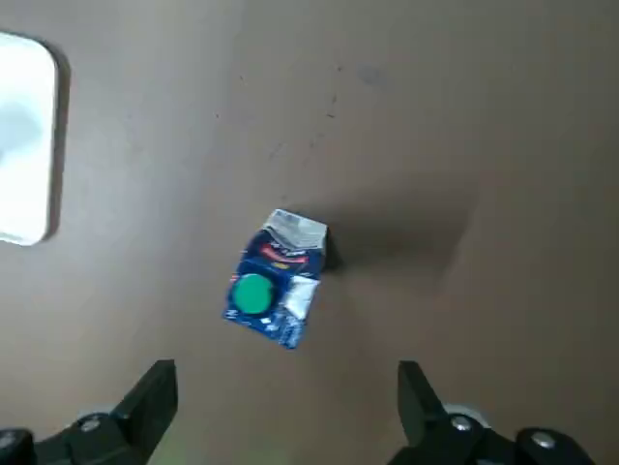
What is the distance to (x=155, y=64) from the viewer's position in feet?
1.541

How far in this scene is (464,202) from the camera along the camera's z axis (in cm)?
48.2

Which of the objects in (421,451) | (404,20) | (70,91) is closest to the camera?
(421,451)

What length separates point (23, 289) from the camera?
1.784 ft

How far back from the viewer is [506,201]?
1.568 ft

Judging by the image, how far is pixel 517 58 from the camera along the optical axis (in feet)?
1.452

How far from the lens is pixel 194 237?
51.3cm

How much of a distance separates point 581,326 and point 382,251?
29.2cm

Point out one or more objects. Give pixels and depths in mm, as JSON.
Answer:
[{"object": "milk carton", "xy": [276, 289], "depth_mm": 318}]

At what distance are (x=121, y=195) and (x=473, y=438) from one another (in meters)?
0.522

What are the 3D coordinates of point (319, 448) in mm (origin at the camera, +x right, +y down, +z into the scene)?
(14, 327, 569)

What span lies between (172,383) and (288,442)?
50.7 centimetres

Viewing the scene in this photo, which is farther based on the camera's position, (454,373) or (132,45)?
(454,373)

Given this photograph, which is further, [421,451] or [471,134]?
[471,134]

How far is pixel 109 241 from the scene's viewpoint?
0.521m

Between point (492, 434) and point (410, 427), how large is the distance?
0.030m

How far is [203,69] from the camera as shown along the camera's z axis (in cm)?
46.7

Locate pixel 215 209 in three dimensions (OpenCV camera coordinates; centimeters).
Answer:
(-12.8, -3.3, 50.3)
